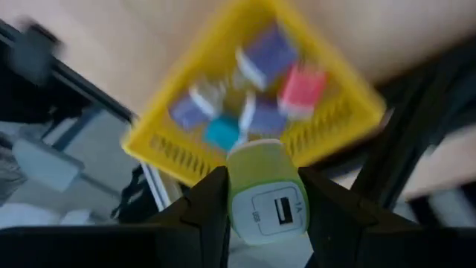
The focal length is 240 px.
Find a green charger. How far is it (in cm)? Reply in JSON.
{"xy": [262, 189], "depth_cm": 7.9}
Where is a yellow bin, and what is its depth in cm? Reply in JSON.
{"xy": [149, 141], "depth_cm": 19.0}
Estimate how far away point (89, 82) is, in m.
0.213
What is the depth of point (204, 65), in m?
0.187
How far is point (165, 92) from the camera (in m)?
0.147
